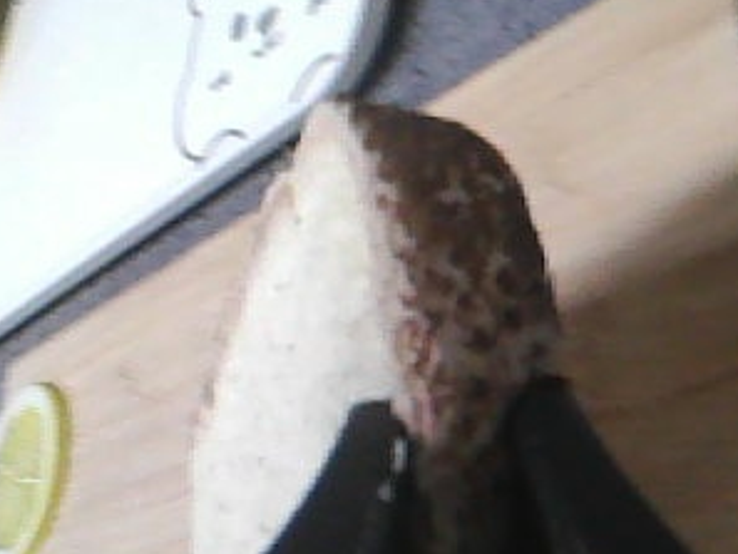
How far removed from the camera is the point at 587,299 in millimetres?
234

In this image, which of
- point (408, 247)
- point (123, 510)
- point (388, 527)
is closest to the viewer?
point (388, 527)

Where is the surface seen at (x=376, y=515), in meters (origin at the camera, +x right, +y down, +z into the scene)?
(0.001, 0.017, 0.092)

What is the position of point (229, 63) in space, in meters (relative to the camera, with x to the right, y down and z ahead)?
(-0.047, -0.071, 0.408)

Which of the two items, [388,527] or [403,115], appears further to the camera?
[403,115]

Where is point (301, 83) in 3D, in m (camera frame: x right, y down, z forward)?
(-0.020, -0.059, 0.368)

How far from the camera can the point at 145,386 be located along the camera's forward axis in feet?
1.211

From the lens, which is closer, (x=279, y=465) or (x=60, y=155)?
(x=279, y=465)

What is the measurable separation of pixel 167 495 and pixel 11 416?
10.8 centimetres

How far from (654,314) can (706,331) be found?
0.042 ft

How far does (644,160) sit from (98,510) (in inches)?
8.43

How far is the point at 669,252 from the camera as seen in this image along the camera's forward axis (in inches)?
8.65

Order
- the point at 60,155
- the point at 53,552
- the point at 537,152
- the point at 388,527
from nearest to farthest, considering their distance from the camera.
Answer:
the point at 388,527, the point at 537,152, the point at 53,552, the point at 60,155

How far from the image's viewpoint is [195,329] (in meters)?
0.353

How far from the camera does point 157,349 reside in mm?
368

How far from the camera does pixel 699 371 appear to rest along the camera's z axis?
208mm

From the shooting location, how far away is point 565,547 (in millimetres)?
87

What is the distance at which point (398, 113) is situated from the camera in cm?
13.1

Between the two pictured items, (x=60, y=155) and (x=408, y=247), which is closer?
(x=408, y=247)

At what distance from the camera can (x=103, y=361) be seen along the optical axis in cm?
39.4

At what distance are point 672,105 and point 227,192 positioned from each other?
0.640ft

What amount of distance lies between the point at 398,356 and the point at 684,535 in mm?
107

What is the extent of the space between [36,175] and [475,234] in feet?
1.420
